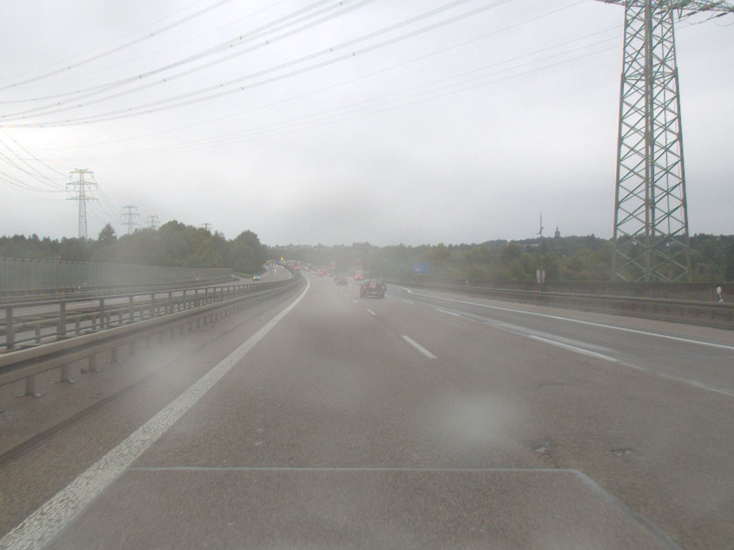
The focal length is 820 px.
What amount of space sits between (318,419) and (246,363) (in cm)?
605

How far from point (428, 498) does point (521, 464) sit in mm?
1477

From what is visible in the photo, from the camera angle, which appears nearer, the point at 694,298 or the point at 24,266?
the point at 694,298

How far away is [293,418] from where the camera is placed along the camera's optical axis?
29.5 feet

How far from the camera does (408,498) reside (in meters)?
5.80

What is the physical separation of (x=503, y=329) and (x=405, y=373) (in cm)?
1233

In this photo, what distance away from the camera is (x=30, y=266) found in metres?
69.5

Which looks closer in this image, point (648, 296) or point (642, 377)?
point (642, 377)

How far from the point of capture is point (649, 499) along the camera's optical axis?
233 inches

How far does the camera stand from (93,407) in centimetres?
914

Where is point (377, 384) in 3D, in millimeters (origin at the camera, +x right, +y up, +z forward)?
(149, -1538, 12028)

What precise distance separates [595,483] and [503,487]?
736mm

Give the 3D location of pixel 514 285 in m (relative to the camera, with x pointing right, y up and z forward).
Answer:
(12.09, -0.80, 67.22)

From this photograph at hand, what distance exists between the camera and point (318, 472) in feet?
21.3

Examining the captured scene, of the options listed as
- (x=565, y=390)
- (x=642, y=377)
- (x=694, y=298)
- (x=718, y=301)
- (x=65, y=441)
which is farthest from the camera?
(x=694, y=298)

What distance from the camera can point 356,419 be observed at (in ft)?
29.2

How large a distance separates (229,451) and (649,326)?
73.9 feet

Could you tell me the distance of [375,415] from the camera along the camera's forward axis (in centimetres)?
935

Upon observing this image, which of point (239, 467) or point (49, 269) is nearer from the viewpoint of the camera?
point (239, 467)

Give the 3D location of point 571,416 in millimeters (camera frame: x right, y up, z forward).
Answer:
(2319, -1531, 9335)

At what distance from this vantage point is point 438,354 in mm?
16803

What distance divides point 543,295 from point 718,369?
41467mm

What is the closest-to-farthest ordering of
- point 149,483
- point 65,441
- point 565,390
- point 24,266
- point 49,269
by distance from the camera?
point 149,483, point 65,441, point 565,390, point 24,266, point 49,269
